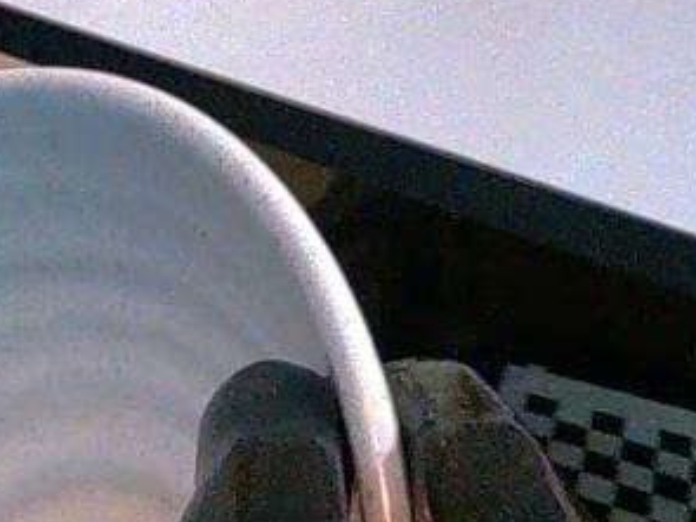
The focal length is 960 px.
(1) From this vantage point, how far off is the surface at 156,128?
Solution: 0.11 m
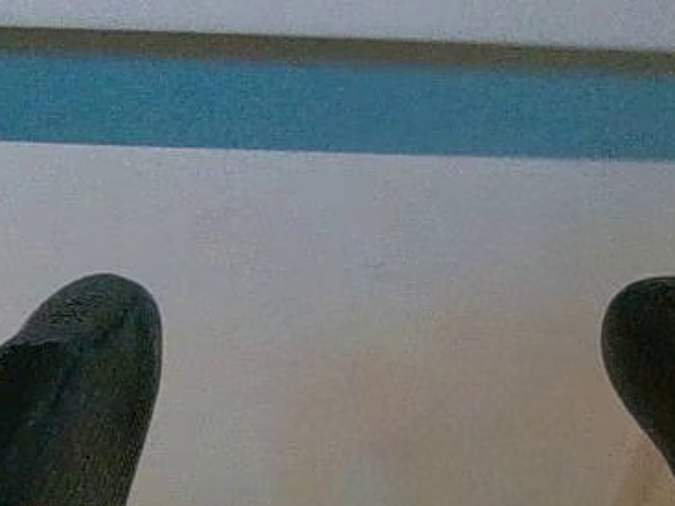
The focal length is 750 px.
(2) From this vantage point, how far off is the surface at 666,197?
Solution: 0.22 m
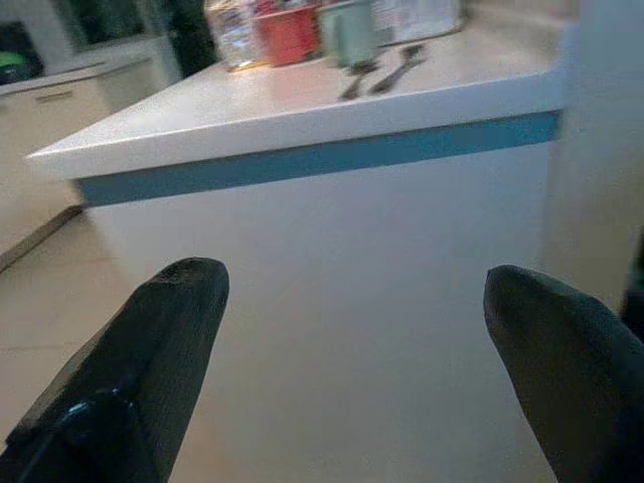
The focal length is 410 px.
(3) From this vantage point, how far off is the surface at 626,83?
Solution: 0.34 m
